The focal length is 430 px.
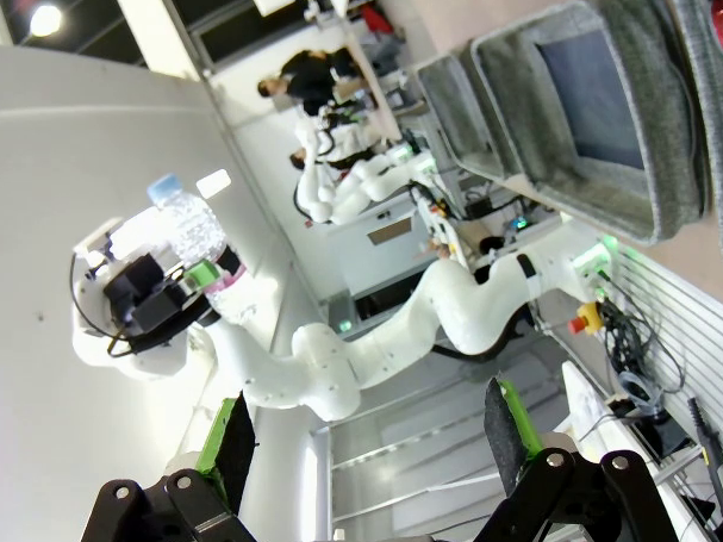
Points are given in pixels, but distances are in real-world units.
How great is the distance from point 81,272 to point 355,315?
15.369ft

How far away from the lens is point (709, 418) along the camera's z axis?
1.889 feet

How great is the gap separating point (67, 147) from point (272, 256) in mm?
3075

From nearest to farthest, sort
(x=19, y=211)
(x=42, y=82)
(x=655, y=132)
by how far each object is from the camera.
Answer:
(x=655, y=132)
(x=19, y=211)
(x=42, y=82)

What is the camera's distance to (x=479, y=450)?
126.12 inches

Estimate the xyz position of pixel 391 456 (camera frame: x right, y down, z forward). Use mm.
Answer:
(256, 1557, 3433)

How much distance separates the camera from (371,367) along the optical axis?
35.57 inches

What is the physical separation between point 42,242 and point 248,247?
282.3cm

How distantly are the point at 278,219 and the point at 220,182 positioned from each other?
150.6cm

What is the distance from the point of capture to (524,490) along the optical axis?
0.295 feet

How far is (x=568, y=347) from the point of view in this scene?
3787mm

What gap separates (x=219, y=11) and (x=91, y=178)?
12.877ft

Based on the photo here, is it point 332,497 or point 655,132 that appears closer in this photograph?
point 655,132

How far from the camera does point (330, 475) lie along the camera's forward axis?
3.314m

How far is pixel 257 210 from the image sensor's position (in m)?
5.393

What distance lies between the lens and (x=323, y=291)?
20.394ft

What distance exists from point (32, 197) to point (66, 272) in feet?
1.433

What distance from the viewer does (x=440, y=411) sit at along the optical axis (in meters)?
3.729

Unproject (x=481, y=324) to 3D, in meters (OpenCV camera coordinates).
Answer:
(0.231, 0.102, 0.812)

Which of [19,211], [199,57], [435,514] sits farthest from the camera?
[199,57]

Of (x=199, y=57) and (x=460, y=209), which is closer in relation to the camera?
(x=460, y=209)

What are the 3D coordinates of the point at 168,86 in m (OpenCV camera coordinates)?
(-2.055, -2.002, 4.087)

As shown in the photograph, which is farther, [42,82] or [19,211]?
[42,82]
